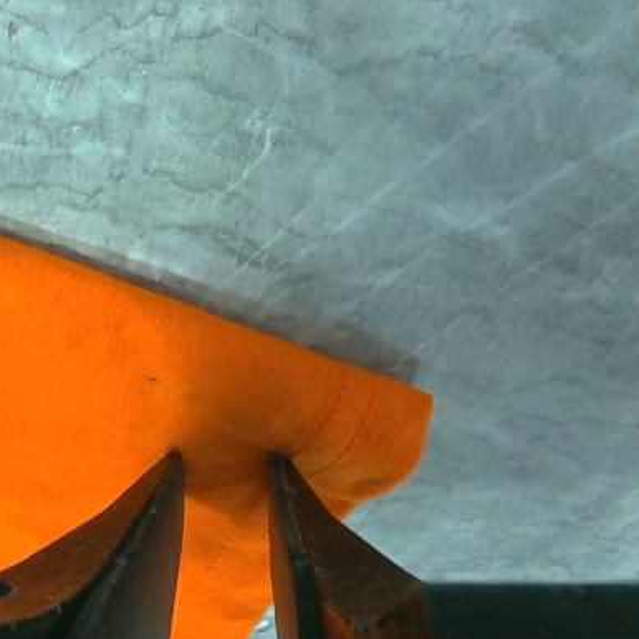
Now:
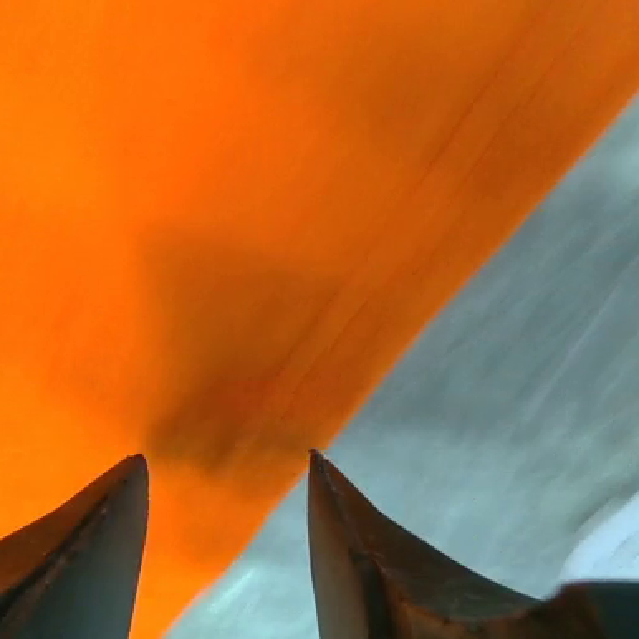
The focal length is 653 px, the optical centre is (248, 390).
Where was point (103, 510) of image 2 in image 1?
on the gripper
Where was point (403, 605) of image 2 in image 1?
on the gripper
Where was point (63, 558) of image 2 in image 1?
on the gripper
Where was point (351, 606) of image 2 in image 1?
on the gripper
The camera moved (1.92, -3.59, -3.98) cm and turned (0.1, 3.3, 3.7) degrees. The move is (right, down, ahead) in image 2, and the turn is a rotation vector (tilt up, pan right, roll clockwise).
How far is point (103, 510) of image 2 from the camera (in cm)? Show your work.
Same point in image 1: it moves with the camera, so can't triangulate
Depth ~ 11.1 cm
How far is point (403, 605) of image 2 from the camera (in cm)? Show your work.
Same point in image 1: it moves with the camera, so can't triangulate
Depth ~ 6.9 cm
